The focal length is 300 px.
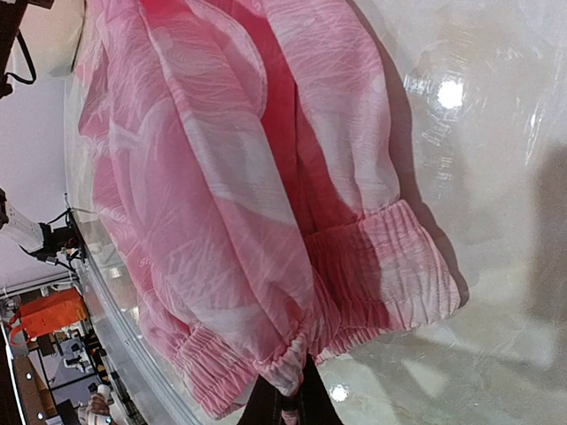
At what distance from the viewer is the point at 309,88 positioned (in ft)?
0.304

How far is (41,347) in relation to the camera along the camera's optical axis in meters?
2.705

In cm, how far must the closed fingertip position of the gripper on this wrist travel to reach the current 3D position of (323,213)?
5.6

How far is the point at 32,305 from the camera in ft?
3.020

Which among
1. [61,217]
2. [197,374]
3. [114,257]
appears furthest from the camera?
[61,217]

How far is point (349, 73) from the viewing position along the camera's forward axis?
0.292ft

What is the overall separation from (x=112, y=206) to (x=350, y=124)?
163 millimetres

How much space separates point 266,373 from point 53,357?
4547mm

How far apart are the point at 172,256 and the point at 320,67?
0.078 metres

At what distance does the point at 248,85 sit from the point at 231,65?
11 mm

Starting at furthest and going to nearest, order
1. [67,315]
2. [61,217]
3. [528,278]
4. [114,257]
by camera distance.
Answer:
[67,315]
[61,217]
[114,257]
[528,278]

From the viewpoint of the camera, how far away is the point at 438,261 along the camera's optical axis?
0.089m

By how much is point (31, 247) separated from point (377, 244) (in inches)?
31.53

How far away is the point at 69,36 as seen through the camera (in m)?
0.423

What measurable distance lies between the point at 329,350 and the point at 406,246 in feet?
0.173

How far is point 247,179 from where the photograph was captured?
96mm

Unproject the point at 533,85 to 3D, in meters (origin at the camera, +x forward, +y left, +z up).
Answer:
(0.064, -0.075, 0.038)

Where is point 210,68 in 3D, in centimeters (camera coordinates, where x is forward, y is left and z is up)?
(10.2, 2.8, 5.3)

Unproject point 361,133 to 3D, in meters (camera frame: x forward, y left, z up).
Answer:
(0.091, -0.024, 0.024)

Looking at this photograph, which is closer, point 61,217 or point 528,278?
point 528,278

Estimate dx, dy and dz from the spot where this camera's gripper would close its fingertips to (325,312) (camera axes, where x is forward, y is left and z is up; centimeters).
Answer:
(0.8, -1.3, 1.7)

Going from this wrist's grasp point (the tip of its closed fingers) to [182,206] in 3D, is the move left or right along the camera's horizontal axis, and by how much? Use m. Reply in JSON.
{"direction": "left", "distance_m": 0.034}

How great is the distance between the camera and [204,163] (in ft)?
0.306

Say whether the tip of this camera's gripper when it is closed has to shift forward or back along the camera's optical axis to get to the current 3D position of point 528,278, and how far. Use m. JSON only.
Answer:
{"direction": "back", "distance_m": 0.018}

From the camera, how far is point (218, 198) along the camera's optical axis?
0.301ft

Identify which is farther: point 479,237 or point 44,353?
point 44,353

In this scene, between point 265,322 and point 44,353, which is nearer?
point 265,322
